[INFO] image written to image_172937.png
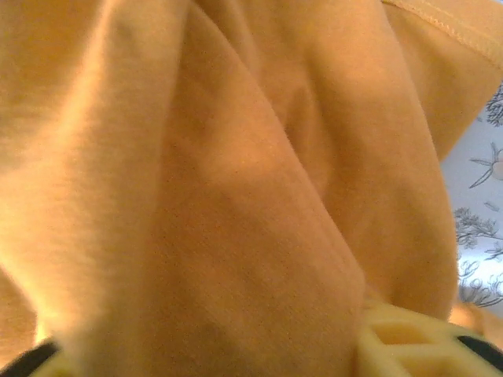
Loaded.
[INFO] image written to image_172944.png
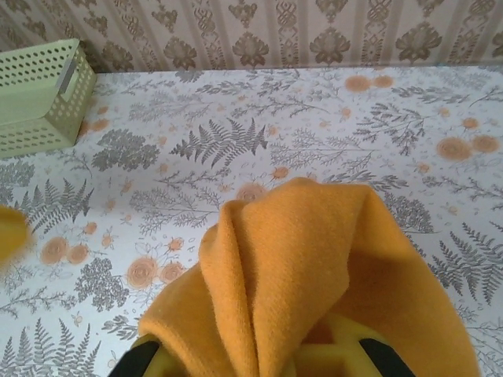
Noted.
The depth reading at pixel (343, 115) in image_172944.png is 0.474 m.
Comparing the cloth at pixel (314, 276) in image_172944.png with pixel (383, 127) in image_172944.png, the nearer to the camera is the cloth at pixel (314, 276) in image_172944.png.
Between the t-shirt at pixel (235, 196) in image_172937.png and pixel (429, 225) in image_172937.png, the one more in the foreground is the t-shirt at pixel (235, 196) in image_172937.png.
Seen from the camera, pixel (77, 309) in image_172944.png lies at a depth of 0.383 m.
